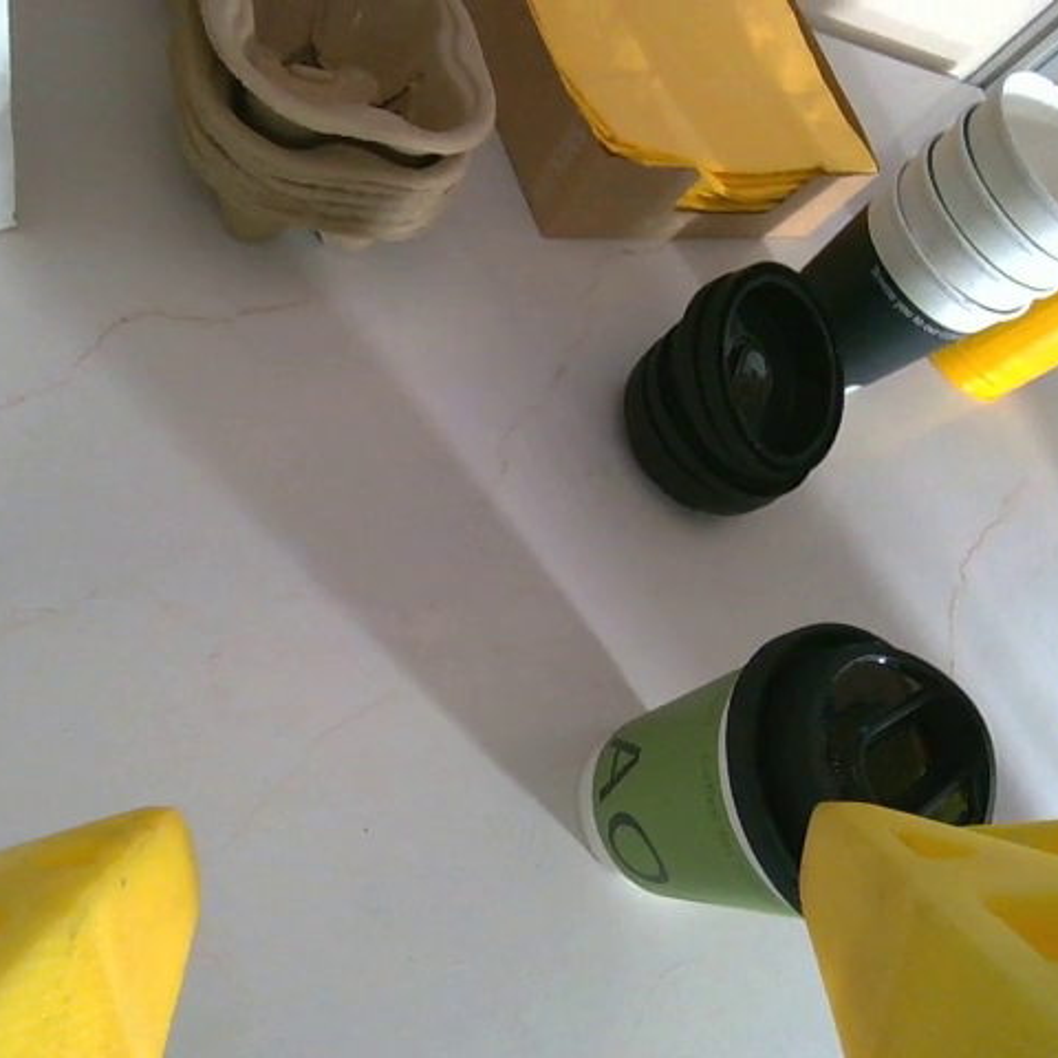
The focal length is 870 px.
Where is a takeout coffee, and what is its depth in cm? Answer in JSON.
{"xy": [671, 807], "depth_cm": 25.6}
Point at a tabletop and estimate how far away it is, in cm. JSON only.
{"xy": [219, 549], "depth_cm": 30.1}
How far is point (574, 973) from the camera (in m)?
0.302
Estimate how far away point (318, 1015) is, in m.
0.262
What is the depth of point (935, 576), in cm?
46.9
